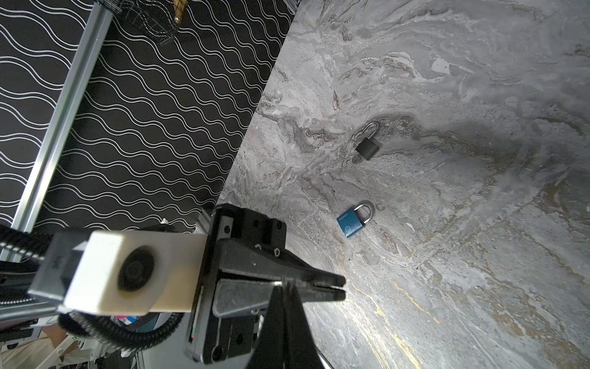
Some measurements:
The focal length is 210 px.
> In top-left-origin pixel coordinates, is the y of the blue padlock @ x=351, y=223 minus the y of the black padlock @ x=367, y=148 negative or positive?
positive
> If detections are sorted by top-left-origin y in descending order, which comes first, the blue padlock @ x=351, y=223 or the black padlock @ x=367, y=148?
the blue padlock
